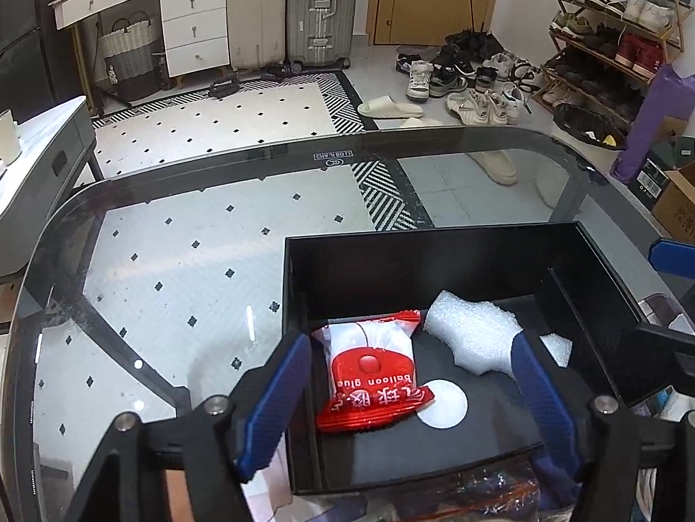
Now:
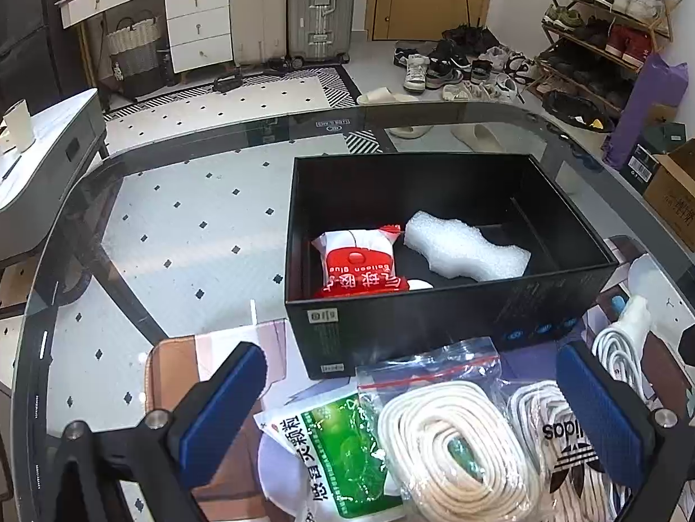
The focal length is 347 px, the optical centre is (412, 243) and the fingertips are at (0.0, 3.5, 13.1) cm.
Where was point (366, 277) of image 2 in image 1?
[383, 394]
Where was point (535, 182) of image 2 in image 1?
[581, 255]
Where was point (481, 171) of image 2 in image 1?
[516, 241]
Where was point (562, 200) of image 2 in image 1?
[610, 279]
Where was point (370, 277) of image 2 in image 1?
[389, 394]
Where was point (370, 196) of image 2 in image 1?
[384, 278]
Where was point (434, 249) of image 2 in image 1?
[462, 343]
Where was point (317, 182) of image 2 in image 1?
[318, 264]
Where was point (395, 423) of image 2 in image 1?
out of view
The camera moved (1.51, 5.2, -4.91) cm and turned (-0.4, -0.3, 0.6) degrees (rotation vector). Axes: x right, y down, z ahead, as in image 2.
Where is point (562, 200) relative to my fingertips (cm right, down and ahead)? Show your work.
In image 1: (610, 279)
Lens distortion: too large to triangulate
Depth by eye ≈ 21.5 cm
Right of the camera ≈ 10.0 cm
Down from the camera ≈ -2.8 cm
From the fingertips = (right, down, depth) − fingertips = (10.0, -2.8, 21.5) − (0.0, 3.5, 13.1) = (10.0, -6.3, 8.4) cm
Between the fingers? no
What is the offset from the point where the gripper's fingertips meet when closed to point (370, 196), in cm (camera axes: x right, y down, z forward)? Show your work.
In image 1: (384, 278)
Lens distortion: small
Corrected for the turn = (384, 278) rotated by (0.4, 0.3, -0.6) degrees = (386, 276)
Disparity in y = 276 − 196 = 80 px
Pixels from centre = 276 − 243 = 33 px
Depth = (focal length × move down − pixels from centre × move ahead) ÷ disparity = (347 × 5.2 − 33 × (-4.91)) ÷ 80 = (1804.4 − (-162.03)) ÷ 80 = 1966.43 ÷ 80 = 24.6 cm
Right of the camera = (x − centre x) × depth ÷ focal length = (370 − 412) × 24.6 ÷ 347 = -3.0 cm
Down from the camera = (y − centre y) × depth ÷ focal length = (196 − 243) × 24.6 ÷ 347 = -3.3 cm
From the fingertips = (right, down, depth) − fingertips = (-3.0, -3.3, 24.6) − (0.0, 3.5, 13.1) = (-3.0, -6.8, 11.5) cm
Between the fingers? no
